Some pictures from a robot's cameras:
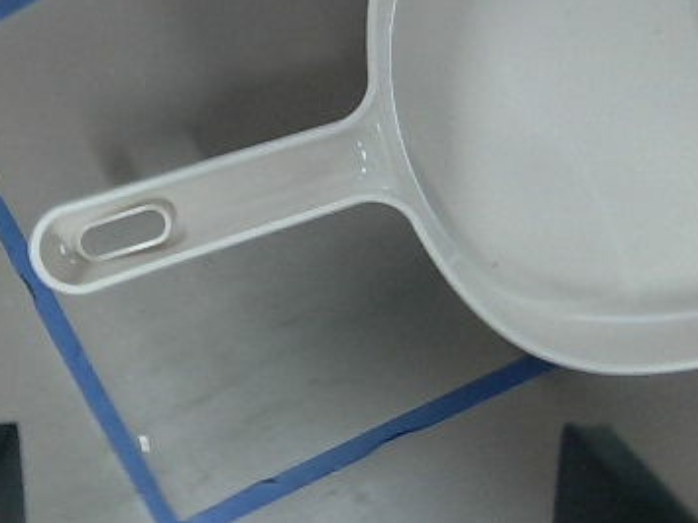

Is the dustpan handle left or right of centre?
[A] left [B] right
[A] left

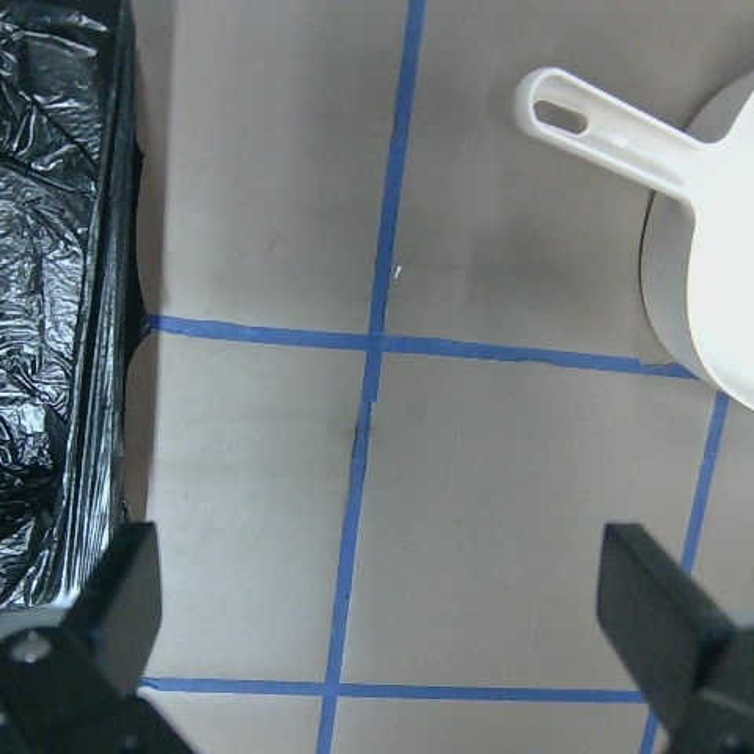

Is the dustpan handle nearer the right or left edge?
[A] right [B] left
[A] right

